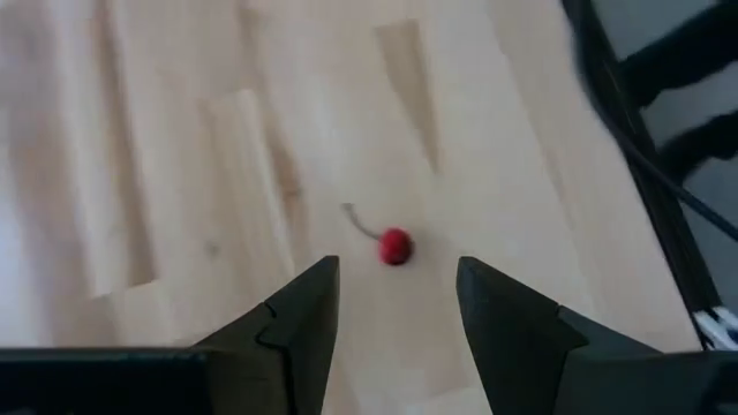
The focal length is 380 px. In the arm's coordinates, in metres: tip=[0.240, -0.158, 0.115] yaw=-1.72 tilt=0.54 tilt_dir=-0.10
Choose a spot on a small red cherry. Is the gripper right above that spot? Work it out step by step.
Small red cherry: at (393, 244)
Spot straight below the gripper: (395, 280)
Gap right in the image: about 0.000 m
Gap up in the image: about 0.021 m
Image right, in the arm's axes = (cos(yaw), sin(yaw)) = (cos(-1.72), sin(-1.72)) = (-0.149, -0.989)
Image up, in the arm's axes = (-sin(yaw), cos(yaw)) = (0.989, -0.149)
Move = gap right * image right + gap up * image up = 0.000 * (-0.149, -0.989) + 0.021 * (0.989, -0.149) = (0.021, -0.003) m
New position = tip + move = (0.240, -0.158) + (0.021, -0.003) = (0.261, -0.161) m
Distance to move = sqrt(0.021^2 + (-0.003)^2) = 0.021 m
Lined up (within 0.02 m)? 0.021 >= 0.02, so no
